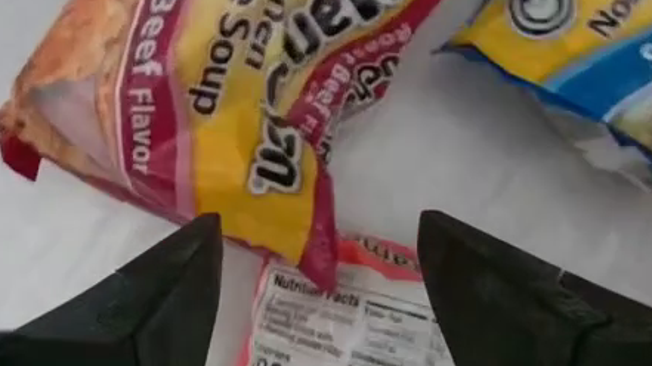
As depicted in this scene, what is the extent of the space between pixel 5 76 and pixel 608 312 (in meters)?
0.19

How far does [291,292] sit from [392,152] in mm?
63

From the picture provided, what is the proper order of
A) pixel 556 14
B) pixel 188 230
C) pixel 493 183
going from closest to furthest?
1. pixel 188 230
2. pixel 556 14
3. pixel 493 183

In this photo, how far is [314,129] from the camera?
0.416 ft

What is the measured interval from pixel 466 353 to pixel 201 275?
4.9cm

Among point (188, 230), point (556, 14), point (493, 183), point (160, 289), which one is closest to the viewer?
point (160, 289)

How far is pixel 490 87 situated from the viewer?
181 mm

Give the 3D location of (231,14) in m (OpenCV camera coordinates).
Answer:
(-0.024, -0.043, 0.119)

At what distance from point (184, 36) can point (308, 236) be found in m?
0.06

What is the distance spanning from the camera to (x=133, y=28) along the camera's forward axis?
12.0 centimetres

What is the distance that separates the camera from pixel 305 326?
0.456 feet

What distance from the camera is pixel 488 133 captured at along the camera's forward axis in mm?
179

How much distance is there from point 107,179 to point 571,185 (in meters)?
0.16

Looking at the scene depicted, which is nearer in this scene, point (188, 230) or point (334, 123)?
point (188, 230)

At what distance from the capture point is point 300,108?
124 millimetres

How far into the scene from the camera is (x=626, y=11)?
0.16m

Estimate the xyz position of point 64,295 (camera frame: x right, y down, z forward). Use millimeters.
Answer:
(-89, 39, 157)

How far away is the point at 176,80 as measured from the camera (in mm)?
118

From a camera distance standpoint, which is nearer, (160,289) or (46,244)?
(160,289)

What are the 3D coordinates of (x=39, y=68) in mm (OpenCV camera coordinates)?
(-79, -31, 123)

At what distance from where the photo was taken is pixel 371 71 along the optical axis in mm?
135

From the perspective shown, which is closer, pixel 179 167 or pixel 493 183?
pixel 179 167
